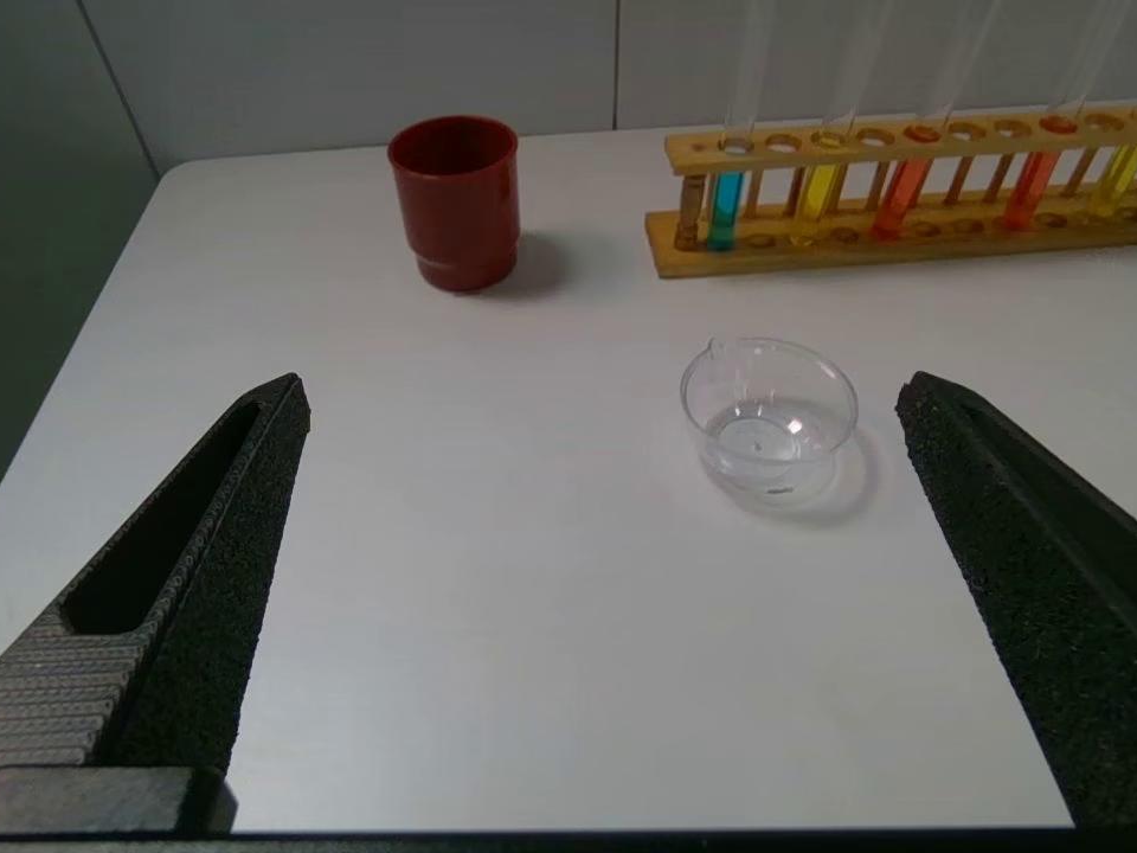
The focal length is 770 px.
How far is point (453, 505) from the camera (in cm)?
39.8
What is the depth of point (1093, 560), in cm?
8.6
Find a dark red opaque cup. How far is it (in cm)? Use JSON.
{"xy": [453, 152], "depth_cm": 51.5}
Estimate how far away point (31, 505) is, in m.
0.409
